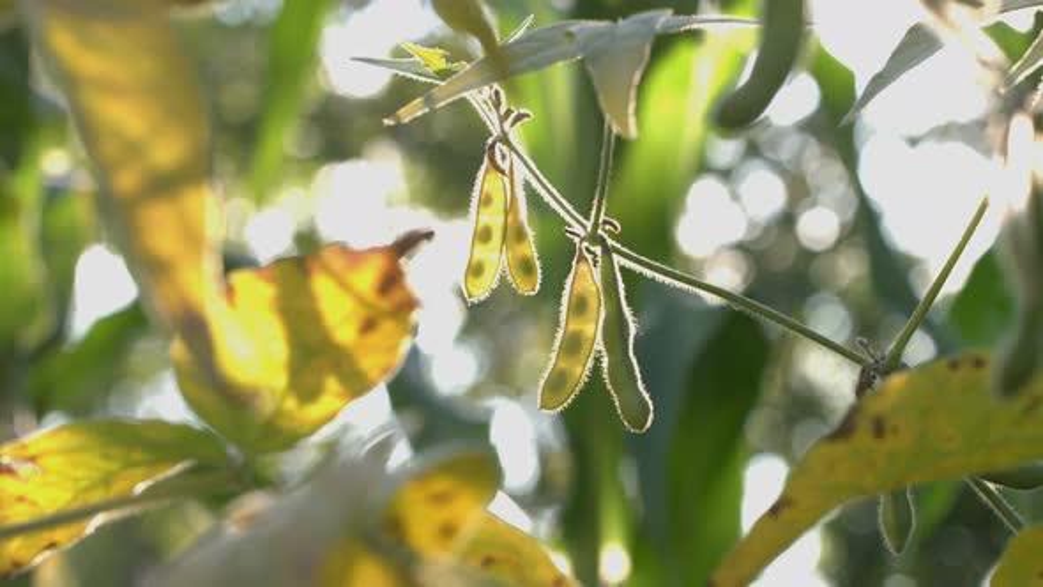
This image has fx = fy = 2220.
* **depth to the yellow soybean pod at (x=621, y=349):** 56.6 cm.
* **the green leaf at (x=570, y=45) camera distance:** 48.7 cm.
* **extra depth of the spot at pixel (x=518, y=253) over the yellow leaf at (x=303, y=342):** 8.7 cm.
* **far object the spot at pixel (x=202, y=152) vs the spot at pixel (x=138, y=434):** The spot at pixel (x=138, y=434).
* **the plant stem at (x=674, y=274) z-depth:** 55.1 cm.
* **depth to the spot at pixel (x=122, y=435):** 51.4 cm.
